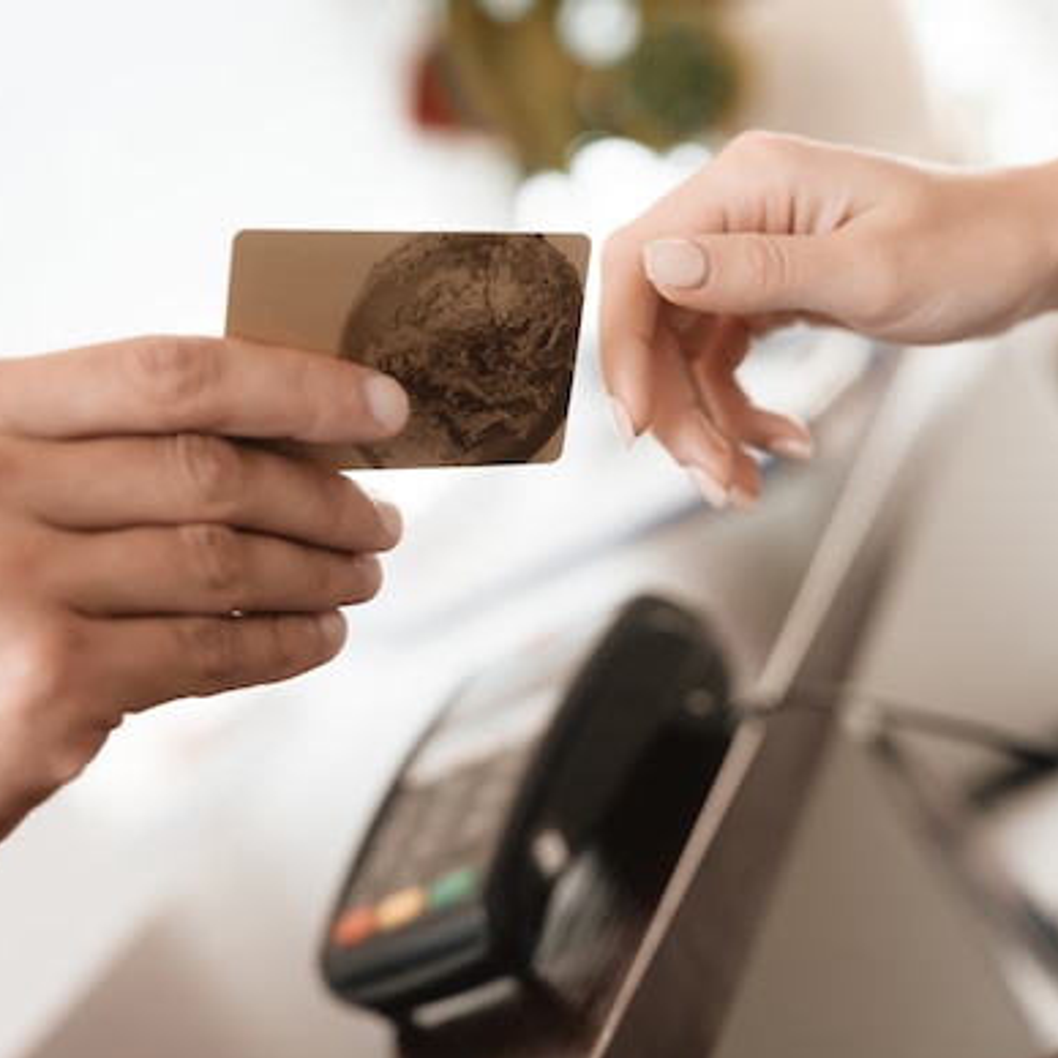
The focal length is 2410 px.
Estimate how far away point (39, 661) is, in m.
0.509
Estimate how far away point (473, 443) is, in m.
0.590
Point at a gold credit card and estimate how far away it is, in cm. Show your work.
Location: (429, 331)
Endpoints: (233, 268), (573, 374)
Size in the image = sqrt((573 - 233)**2 + (374 - 268)**2) = 356 px
Physical size ~ 8.4 cm
Distance = focal length * physical size / size in the image = 2410 * 8.4 / 356 = 56.9 cm
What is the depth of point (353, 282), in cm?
55.0
